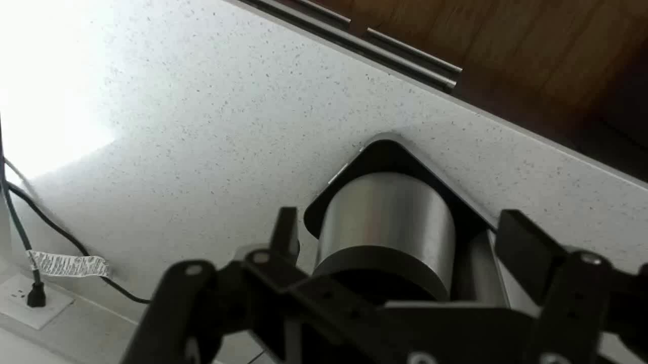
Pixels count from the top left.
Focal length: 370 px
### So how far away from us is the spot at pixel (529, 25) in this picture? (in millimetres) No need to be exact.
1126 mm

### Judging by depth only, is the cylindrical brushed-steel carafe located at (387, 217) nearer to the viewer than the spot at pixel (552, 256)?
no

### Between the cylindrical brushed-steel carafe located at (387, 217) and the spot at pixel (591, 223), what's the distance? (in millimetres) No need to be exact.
267 mm

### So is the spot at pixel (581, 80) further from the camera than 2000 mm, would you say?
no

